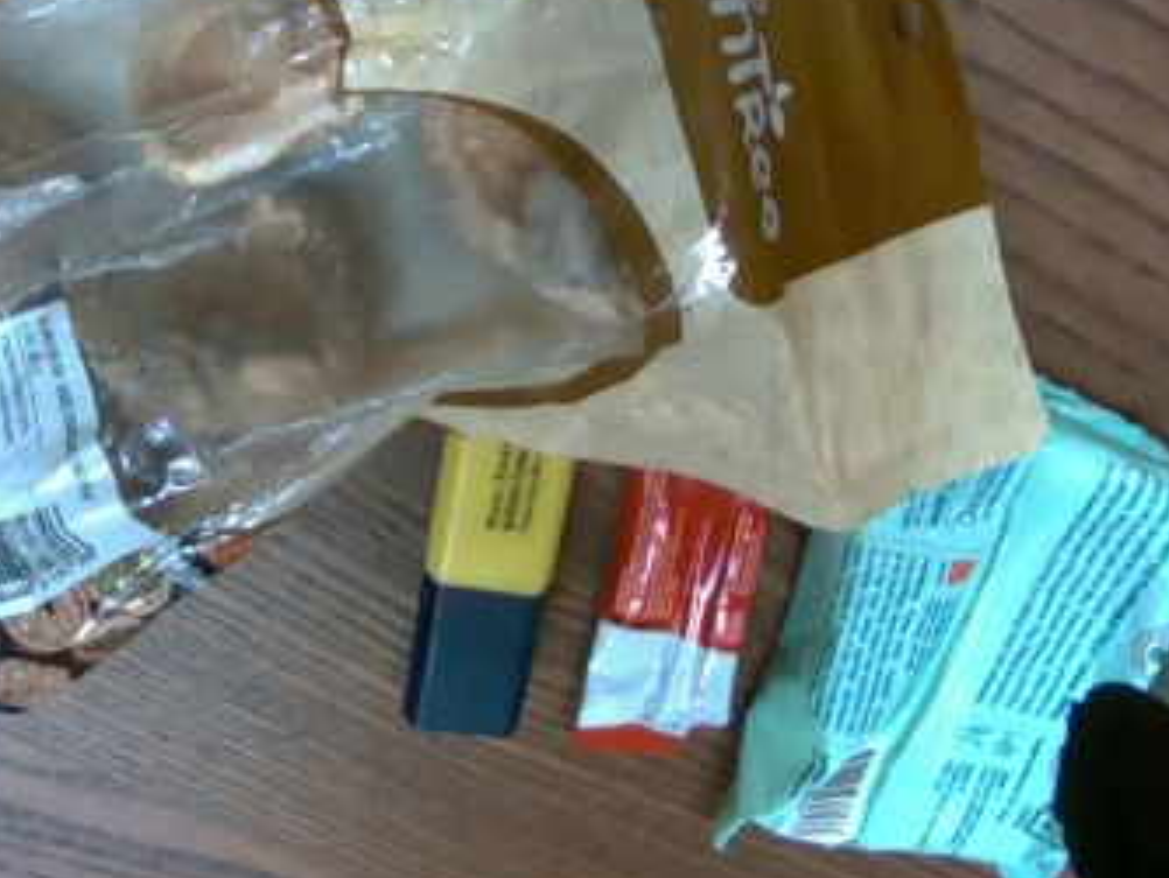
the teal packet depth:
213 millimeters
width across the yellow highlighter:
23 millimeters
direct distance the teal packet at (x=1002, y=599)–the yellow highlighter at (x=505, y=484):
96 millimeters
